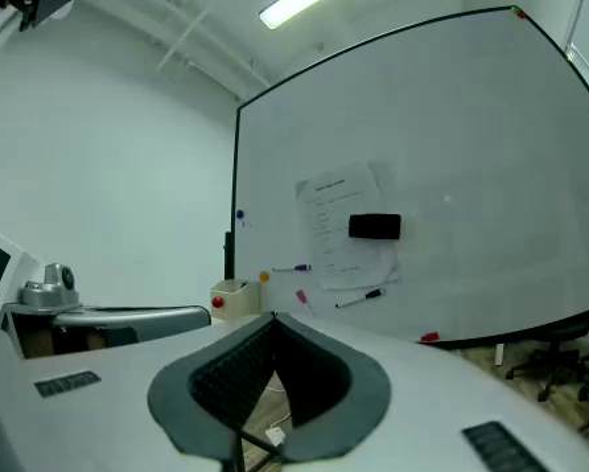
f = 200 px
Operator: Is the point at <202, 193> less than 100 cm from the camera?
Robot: No
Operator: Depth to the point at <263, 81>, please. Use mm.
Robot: 2355 mm
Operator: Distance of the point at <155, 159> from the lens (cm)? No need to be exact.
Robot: 158 cm
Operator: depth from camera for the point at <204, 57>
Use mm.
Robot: 1790 mm
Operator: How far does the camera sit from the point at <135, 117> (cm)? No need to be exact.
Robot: 140 cm
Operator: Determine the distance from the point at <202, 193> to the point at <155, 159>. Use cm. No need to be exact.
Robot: 62 cm
